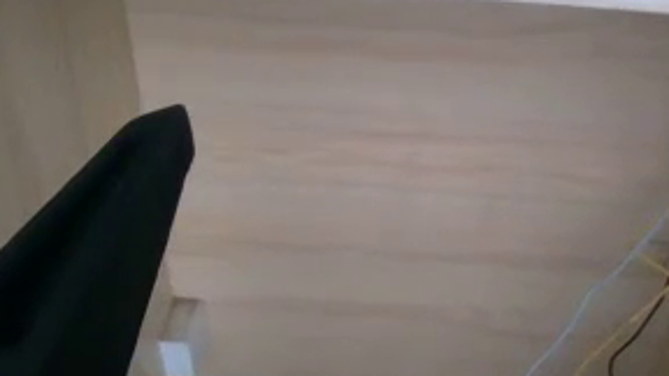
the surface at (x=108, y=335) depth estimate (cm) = 10
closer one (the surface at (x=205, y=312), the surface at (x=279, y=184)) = surface at (x=279, y=184)
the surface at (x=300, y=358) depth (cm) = 120
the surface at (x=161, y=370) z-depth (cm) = 110
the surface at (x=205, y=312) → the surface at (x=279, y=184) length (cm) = 28
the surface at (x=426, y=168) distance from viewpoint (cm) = 94
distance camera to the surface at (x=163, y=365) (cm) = 111
